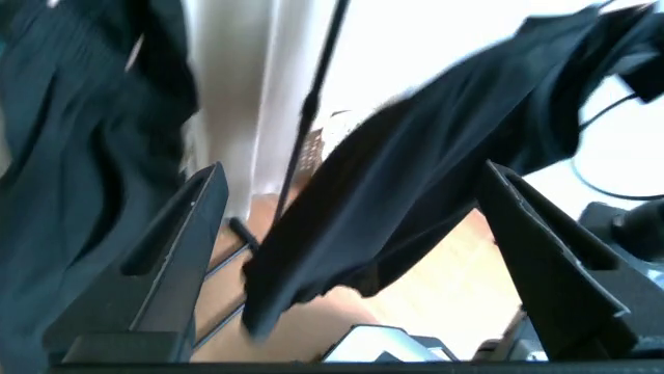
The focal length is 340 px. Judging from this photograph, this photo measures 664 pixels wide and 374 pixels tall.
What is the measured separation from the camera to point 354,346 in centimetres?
98.1

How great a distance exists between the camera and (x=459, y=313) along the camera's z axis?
1.428 metres

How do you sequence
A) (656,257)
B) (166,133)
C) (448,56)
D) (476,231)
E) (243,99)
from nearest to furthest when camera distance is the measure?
(166,133)
(656,257)
(243,99)
(448,56)
(476,231)

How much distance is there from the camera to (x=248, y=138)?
3.050 feet

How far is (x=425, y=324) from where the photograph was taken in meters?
1.360

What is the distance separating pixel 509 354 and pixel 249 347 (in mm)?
904

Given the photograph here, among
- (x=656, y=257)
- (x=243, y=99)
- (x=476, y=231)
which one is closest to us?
(x=656, y=257)

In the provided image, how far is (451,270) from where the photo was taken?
153.7cm

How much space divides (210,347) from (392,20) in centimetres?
113.2

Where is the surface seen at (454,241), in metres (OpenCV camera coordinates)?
(0.608, 0.262, 1.620)

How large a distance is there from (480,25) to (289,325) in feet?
4.036

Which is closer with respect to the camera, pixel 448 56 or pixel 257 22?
pixel 257 22

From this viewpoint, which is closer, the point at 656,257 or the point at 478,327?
the point at 656,257

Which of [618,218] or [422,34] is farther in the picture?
[422,34]

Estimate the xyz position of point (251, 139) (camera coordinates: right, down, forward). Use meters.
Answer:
(-0.214, -0.131, 0.938)

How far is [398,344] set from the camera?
1.015 m

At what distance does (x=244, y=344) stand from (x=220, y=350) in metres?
0.077

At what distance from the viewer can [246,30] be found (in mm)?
628

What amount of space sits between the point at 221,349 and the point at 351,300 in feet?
1.641

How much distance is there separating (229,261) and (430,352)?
76.3cm

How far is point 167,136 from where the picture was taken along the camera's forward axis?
1.099 feet

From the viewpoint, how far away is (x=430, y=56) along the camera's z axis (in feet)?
3.739

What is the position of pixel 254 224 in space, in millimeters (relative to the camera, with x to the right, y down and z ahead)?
(-301, 154, 1377)
